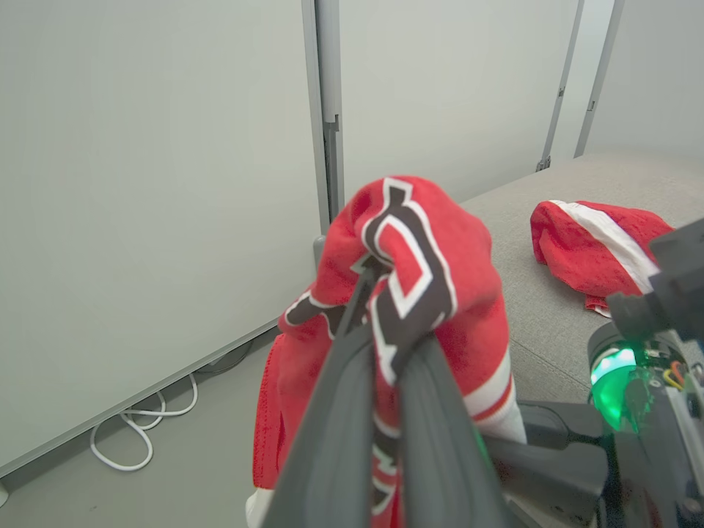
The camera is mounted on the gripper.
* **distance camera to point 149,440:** 70.6 cm
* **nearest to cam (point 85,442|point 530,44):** Point 85,442
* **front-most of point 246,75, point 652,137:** Point 246,75
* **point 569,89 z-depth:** 126.9 cm
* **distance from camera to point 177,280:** 66.4 cm
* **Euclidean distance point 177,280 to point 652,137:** 148.2 cm
